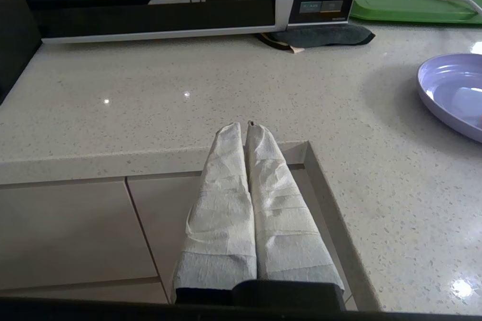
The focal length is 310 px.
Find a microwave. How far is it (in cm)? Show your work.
Position in the image: (87, 9)
Endpoints: (31, 10), (349, 10)
Span in the image = 349 - 31 = 318 px
Physical span ≈ 48.3 cm
Distance from the camera = focal length · physical span / span in the image = 310 · 48.3 / 318 = 47.1 cm
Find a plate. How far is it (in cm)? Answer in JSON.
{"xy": [466, 81], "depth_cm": 43.2}
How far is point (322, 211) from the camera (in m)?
0.31
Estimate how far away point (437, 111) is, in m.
0.36
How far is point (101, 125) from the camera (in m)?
0.38
